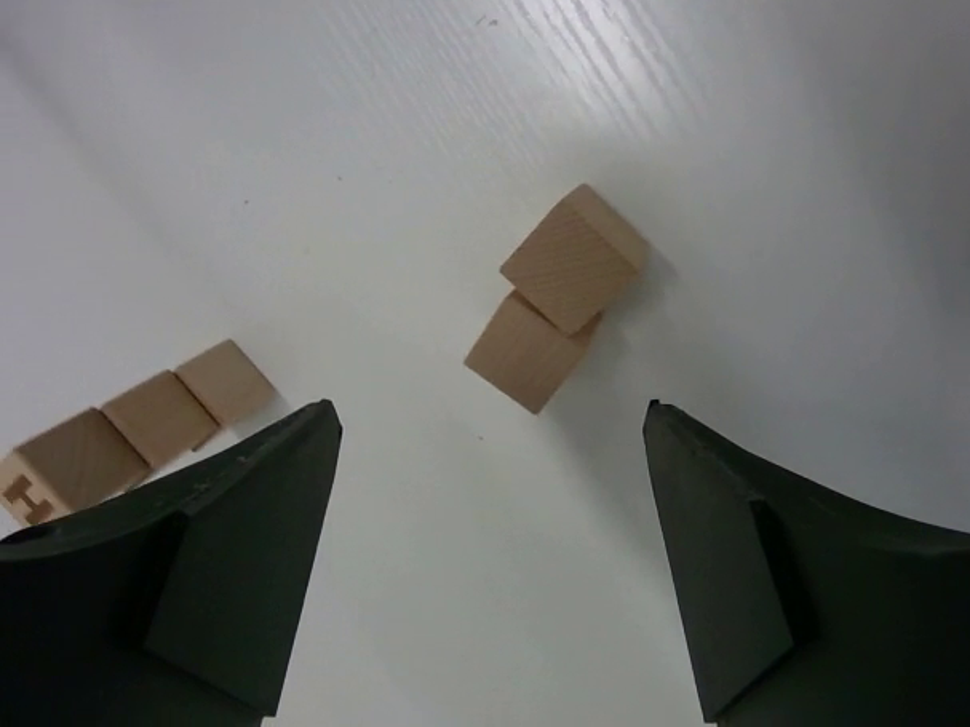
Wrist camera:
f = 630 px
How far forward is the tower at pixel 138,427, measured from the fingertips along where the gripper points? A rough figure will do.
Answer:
4 centimeters or so.
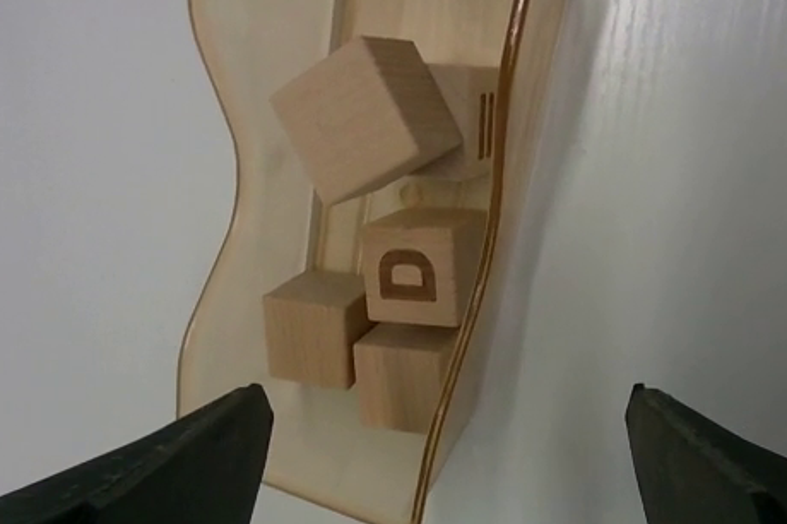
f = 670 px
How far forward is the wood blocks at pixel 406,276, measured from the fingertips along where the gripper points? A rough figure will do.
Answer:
6 centimeters or so.
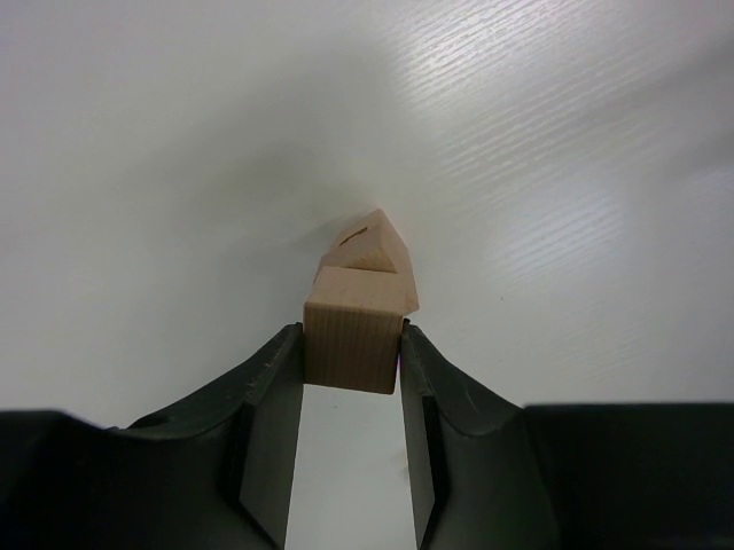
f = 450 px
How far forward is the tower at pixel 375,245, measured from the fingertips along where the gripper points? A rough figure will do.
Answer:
3 centimeters or so.
